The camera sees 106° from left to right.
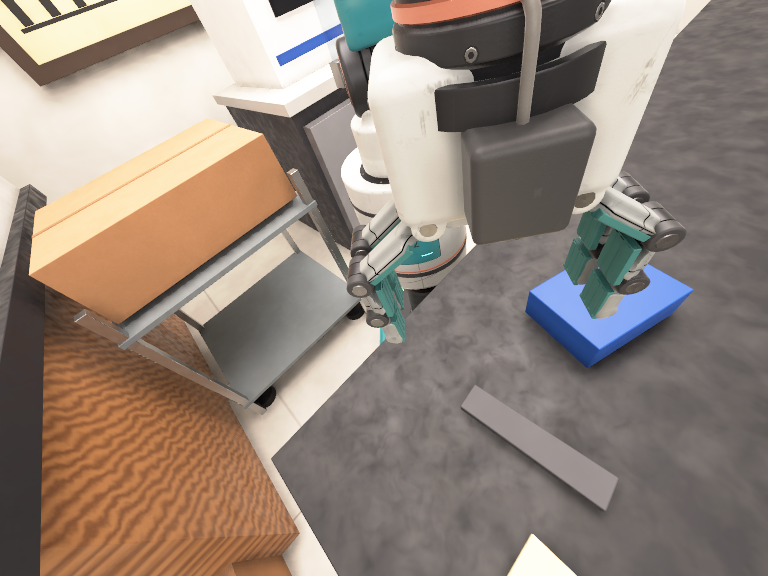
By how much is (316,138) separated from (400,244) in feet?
4.458

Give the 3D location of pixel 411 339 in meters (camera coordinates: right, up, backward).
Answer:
(0.049, -0.092, -0.512)

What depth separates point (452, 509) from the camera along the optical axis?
1.157ft

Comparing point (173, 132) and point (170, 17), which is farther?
point (173, 132)

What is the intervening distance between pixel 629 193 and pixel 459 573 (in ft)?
1.325

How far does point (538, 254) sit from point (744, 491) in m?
0.385

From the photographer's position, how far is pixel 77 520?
1.572 ft

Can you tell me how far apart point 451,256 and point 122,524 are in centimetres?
88.7

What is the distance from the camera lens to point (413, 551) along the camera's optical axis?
338 mm

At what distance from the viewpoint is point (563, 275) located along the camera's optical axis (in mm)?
446

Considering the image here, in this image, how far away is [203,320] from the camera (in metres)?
1.833

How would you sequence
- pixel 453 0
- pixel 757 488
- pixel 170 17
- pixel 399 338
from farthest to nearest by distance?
pixel 170 17 → pixel 757 488 → pixel 399 338 → pixel 453 0

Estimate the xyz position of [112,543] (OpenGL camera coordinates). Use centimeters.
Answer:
(-46.8, -44.0, -49.5)

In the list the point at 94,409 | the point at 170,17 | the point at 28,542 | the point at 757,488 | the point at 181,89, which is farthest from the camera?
the point at 181,89

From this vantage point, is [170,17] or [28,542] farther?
[170,17]

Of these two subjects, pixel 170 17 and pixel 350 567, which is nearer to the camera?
pixel 350 567

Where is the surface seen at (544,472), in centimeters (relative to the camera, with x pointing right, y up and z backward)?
(19.7, -22.6, -35.2)

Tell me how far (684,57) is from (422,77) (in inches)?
53.18

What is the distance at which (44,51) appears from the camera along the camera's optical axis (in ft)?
4.875

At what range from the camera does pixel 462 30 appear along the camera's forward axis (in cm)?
7.2

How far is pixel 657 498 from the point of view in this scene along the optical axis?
1.032 ft

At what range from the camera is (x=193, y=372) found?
3.251 ft

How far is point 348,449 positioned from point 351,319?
111.6 cm
